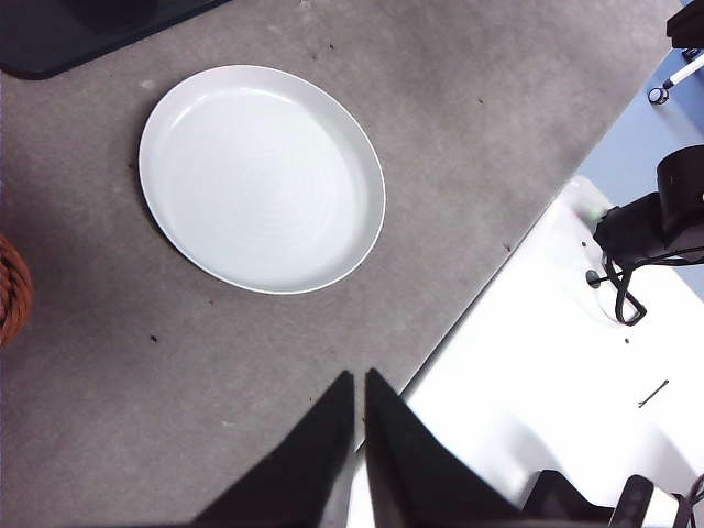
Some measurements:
Prompt: The point at <532, 215> and the point at <245, 355>: which one is nearer to the camera?
Response: point at <245, 355>

Prompt: How far off is the point at <557, 418> from whoever took this picture? Give it in cm. Digits only.
Response: 44.3

Prompt: How far does the camera sit from the tray near <66, 37>? Give it in cm. Digits only.
Response: 35.4

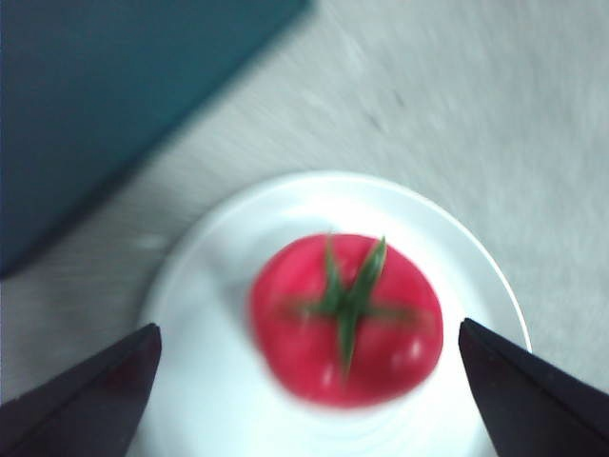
Prompt: The tray near <106, 106> and the tomato near <348, 320>: which one is nearer to the camera?
Response: tomato

Prompt: How far off is the point at <458, 50> from whoever took this picture? Give it in cm. Digits only.
Response: 29.0

Prompt: How far does the camera sit from the point at <560, 224>? Give it in cm. Digits only.
Response: 26.3

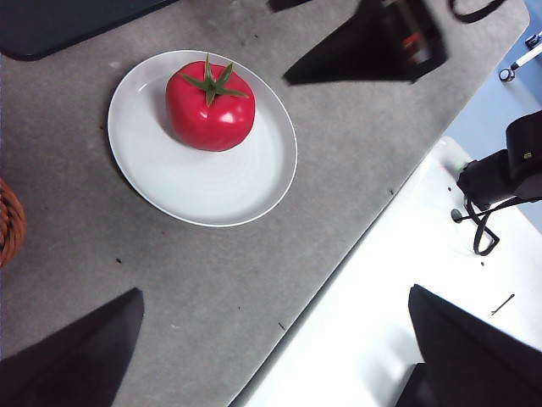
Prompt: The plate near <212, 187> and the point at <428, 294>: which one is nearer to the camera?
Response: point at <428, 294>

Prompt: How far off is the point at <503, 381> from whoever took this picture? Give it in cm. Digits only.
Response: 7.8

Prompt: How far does the camera sit from the tomato near <210, 105>? Give it in cm. Digits only.
Response: 34.0

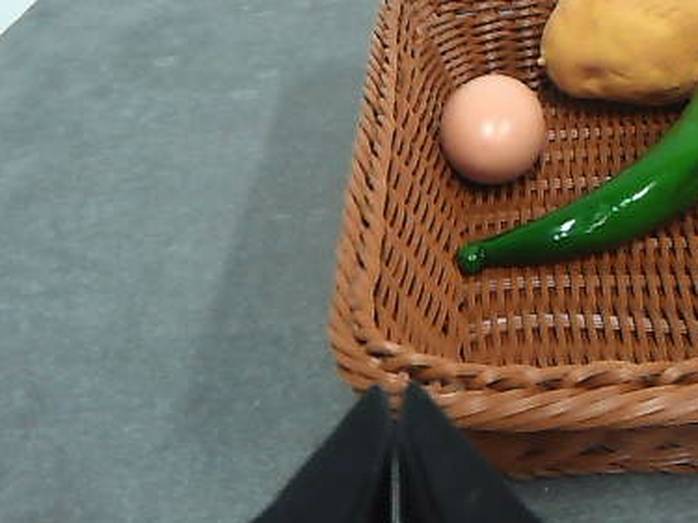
Prompt: The wicker basket near <661, 393> and the green pepper near <633, 183>: which one is nearer to the camera?
Response: wicker basket

Prompt: How far off is the orange-yellow fruit near <646, 32> from whoever took this picture? Give it in cm. Digits only.
Response: 35.0

Prompt: How far does the camera sit from the pale pink fruit near <494, 127>? Give it in cm. Digits only.
Response: 33.1

